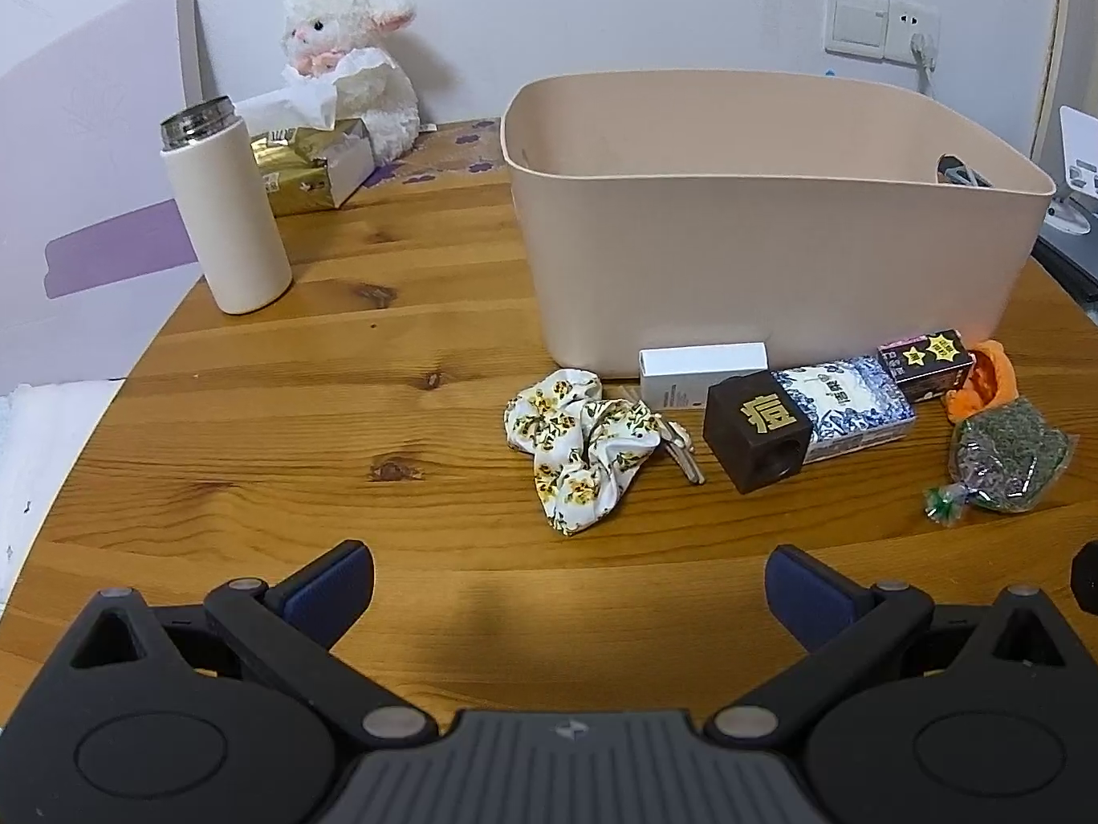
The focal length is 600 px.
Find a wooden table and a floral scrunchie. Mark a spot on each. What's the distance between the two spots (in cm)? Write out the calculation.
Wooden table: at (250, 443), depth: about 29.2 cm
Floral scrunchie: at (579, 435), depth: about 24.8 cm
Difference across the image: about 17.8 cm
Depth difference = 29.2 - 24.8 = 4.4 cm
Total distance = sqrt(difference across the image^2 + depth difference^2) = sqrt(17.8^2 + 4.4^2) = 18.3 cm
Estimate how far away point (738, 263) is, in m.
0.240
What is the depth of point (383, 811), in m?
0.045
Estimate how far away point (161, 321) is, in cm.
70.0
